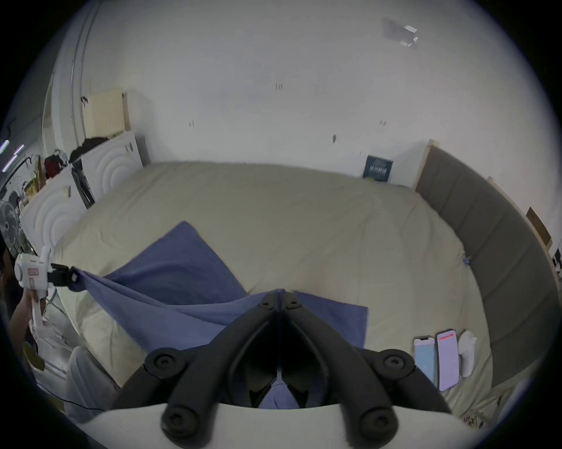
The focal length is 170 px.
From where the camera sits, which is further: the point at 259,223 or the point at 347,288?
the point at 259,223

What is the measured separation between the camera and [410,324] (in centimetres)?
26.3

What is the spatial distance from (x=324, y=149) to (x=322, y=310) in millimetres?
888

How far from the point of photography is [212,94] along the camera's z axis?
794mm

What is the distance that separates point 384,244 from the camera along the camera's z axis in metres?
0.448

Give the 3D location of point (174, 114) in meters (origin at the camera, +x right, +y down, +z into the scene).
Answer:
(-0.803, -0.834, 0.901)

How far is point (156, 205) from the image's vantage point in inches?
23.19

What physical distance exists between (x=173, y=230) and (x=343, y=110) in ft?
3.256

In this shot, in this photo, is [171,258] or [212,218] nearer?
[171,258]

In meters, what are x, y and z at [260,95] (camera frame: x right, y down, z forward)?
(-0.120, -0.754, 0.770)

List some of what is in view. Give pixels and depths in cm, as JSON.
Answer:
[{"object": "blue shirt", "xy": [169, 272], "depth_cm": 35.7}]

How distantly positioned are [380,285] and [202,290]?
426 mm

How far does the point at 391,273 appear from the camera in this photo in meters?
0.370

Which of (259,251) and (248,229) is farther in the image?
(248,229)

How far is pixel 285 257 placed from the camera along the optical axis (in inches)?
16.49

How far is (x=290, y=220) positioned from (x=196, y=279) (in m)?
0.327

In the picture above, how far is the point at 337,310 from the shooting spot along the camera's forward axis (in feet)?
1.023

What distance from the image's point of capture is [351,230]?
1.632ft
